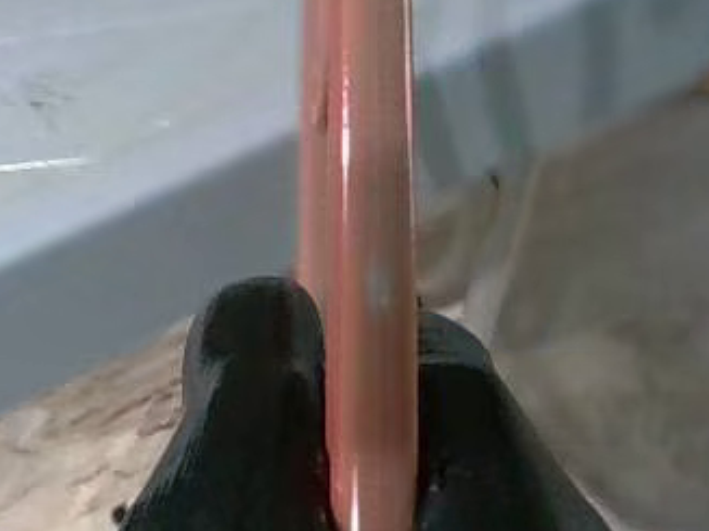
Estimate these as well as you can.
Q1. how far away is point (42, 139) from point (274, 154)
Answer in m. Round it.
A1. About 0.07 m.

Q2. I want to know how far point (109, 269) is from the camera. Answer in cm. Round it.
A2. About 24 cm.

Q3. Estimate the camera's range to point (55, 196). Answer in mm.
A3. About 233 mm.

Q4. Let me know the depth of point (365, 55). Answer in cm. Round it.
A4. About 7 cm.

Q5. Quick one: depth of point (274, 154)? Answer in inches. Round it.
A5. About 10 in.

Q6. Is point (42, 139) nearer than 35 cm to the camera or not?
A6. Yes.

